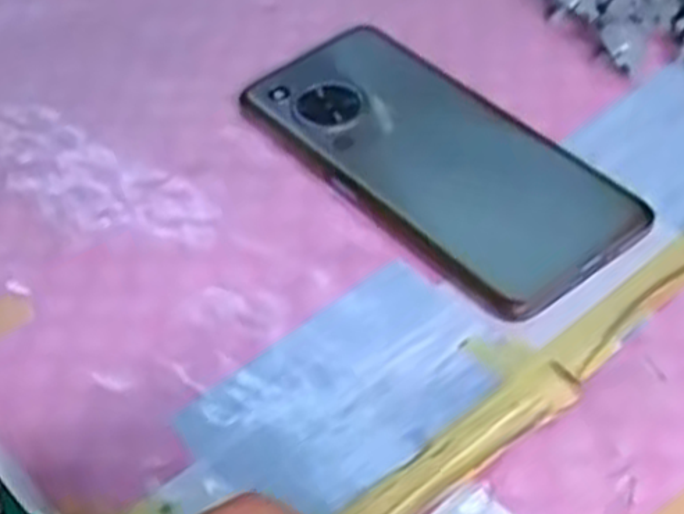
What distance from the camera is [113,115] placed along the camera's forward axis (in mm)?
481

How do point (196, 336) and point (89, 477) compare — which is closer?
point (89, 477)

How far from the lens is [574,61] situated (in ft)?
1.60

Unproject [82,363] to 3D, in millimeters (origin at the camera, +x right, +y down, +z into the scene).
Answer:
(-92, 38, 390)

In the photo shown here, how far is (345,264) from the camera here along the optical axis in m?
0.41

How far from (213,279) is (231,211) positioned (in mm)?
35

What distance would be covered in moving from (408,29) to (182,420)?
0.757 feet

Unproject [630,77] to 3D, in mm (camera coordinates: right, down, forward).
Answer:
(122, -76, 477)

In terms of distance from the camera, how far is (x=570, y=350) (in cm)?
38.5

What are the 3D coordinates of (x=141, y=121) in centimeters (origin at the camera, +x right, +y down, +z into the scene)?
(-8.7, -5.9, 47.7)

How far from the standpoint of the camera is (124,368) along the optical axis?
1.267ft

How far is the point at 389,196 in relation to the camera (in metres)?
0.44

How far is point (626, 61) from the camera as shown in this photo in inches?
18.66

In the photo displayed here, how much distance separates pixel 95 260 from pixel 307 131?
103 millimetres

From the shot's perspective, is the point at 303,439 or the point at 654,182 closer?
the point at 303,439

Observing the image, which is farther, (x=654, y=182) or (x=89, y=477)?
(x=654, y=182)

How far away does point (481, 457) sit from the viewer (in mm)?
356

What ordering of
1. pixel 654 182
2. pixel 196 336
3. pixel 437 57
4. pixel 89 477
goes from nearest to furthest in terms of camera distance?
pixel 89 477, pixel 196 336, pixel 654 182, pixel 437 57

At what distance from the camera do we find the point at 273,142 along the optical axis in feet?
1.51

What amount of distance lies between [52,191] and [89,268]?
45 mm

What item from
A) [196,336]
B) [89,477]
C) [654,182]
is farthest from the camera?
[654,182]

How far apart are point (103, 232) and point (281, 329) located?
89 millimetres

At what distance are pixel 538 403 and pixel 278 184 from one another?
0.466 feet
